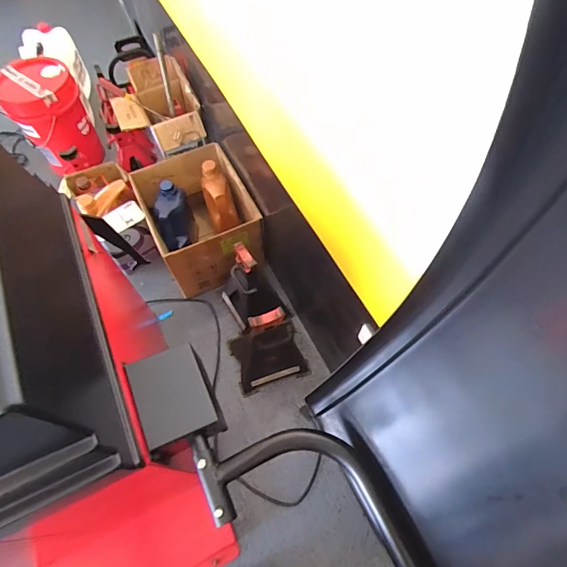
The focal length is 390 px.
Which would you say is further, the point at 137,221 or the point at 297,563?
the point at 137,221

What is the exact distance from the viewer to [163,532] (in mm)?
1070

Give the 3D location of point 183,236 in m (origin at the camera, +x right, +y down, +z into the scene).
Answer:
(-0.376, -0.177, 1.452)

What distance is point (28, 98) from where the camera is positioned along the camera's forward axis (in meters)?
1.494

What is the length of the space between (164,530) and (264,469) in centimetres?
31.7

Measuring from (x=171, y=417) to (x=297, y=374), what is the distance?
0.696 metres

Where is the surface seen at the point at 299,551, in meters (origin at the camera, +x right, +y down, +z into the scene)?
(0.046, 0.773, 1.111)

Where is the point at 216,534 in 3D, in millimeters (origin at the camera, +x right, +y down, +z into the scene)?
(-193, 726, 1112)

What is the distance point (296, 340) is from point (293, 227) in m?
0.418

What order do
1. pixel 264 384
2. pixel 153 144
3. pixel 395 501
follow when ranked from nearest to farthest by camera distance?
1. pixel 395 501
2. pixel 264 384
3. pixel 153 144

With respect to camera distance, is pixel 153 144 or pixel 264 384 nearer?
pixel 264 384

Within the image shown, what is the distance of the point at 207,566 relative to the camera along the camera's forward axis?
3.534 ft

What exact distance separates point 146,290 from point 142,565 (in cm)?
92.9

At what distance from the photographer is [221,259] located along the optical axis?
1.354 metres

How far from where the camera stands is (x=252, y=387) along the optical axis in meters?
1.310

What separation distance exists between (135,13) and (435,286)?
2.333 metres

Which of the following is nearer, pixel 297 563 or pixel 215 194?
pixel 297 563

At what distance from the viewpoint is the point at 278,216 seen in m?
1.226

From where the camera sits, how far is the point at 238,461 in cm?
68.7

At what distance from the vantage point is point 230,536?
1.118 metres

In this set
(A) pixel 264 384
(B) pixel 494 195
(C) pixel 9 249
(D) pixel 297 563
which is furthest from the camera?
(A) pixel 264 384

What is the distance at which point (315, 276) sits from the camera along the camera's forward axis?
1.212 metres

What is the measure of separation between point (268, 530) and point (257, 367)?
0.471m
